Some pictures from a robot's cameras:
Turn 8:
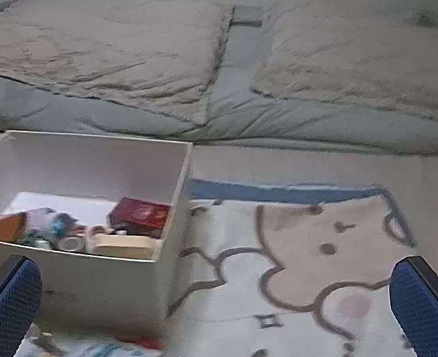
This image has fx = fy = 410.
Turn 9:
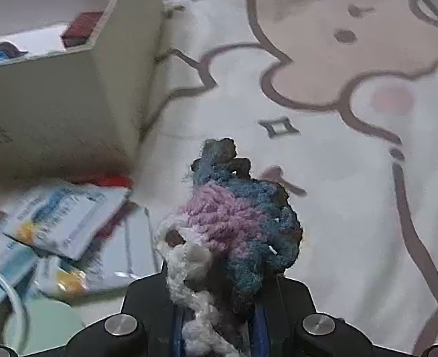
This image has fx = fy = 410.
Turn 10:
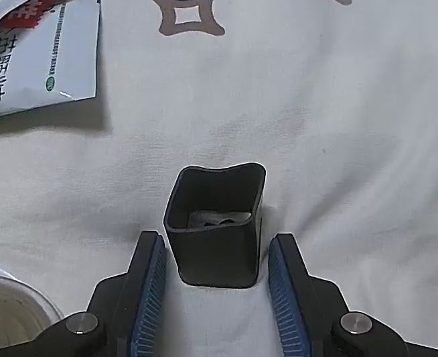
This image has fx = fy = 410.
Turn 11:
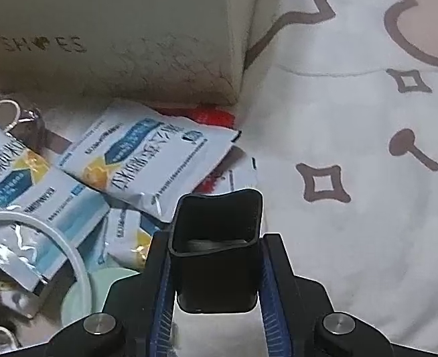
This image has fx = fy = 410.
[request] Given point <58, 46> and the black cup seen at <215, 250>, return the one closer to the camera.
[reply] black cup seen at <215, 250>
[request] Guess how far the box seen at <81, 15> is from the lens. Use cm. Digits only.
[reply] 20.7
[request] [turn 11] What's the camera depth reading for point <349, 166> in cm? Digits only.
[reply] 22.7
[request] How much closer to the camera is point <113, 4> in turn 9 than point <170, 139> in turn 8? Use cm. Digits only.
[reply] 66.2
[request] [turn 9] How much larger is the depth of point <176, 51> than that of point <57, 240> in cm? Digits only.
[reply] 15.6
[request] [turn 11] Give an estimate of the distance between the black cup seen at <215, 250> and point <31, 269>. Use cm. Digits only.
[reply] 11.4
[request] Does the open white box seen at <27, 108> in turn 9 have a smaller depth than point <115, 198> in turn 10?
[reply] no
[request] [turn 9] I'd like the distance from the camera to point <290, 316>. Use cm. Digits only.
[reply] 8.8
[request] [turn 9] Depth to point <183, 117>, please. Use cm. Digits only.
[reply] 34.9
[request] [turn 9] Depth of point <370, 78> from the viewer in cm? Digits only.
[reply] 36.6
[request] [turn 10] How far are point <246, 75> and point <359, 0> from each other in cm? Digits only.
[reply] 7.0
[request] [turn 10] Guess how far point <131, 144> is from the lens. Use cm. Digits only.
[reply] 13.4
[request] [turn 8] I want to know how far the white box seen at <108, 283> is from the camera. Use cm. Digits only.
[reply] 39.4
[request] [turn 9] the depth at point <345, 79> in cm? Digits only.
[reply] 37.0
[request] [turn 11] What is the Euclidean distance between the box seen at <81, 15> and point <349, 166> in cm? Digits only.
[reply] 17.3
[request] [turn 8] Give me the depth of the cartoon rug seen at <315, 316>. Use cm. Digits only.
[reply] 46.3
